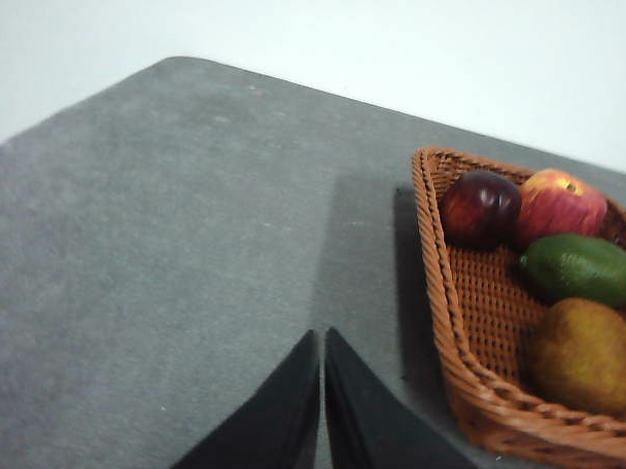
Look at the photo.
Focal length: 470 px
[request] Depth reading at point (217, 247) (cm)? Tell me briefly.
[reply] Point (217, 247) appears at a camera distance of 33.3 cm.
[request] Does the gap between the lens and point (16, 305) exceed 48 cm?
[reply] No
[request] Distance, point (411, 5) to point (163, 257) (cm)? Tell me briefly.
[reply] Going straight from point (411, 5) to point (163, 257) covers 49.9 cm.
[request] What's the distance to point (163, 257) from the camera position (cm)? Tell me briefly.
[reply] The scene depth at point (163, 257) is 31.0 cm.
